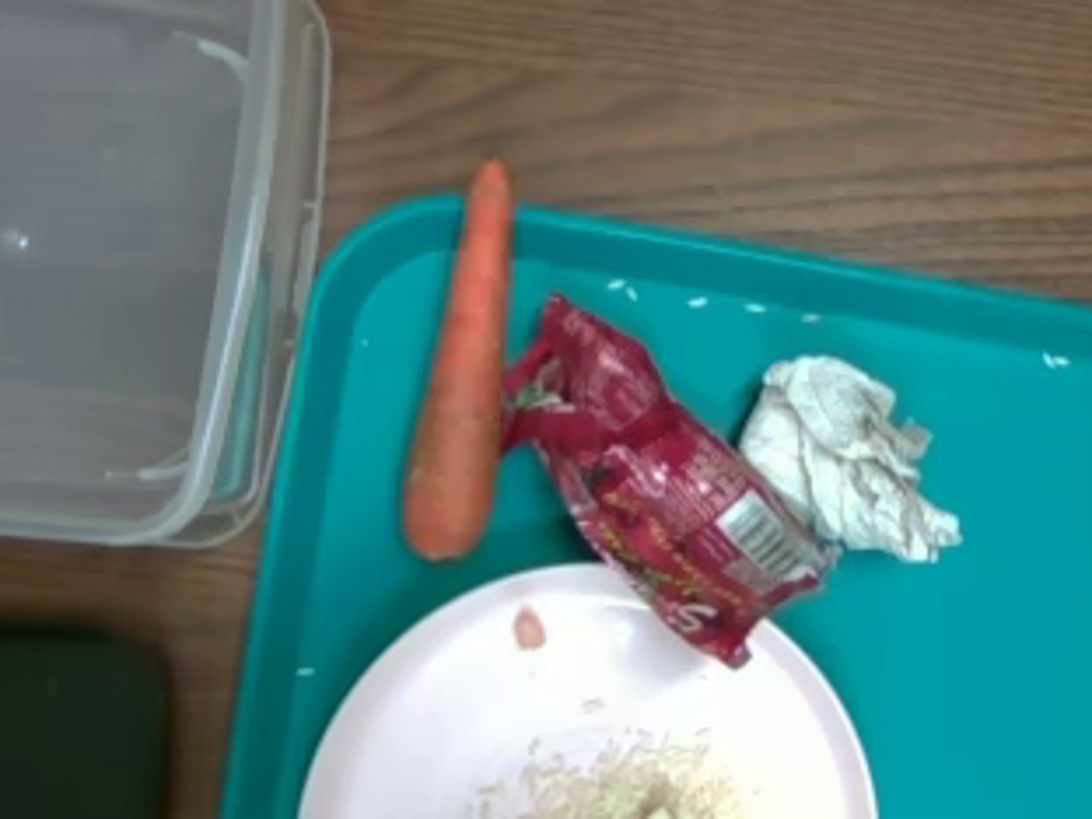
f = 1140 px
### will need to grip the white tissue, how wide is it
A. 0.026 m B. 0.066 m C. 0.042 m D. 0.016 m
C.

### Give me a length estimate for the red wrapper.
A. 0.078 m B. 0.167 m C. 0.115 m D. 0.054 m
C.

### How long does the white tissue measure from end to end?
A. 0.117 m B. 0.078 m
B.

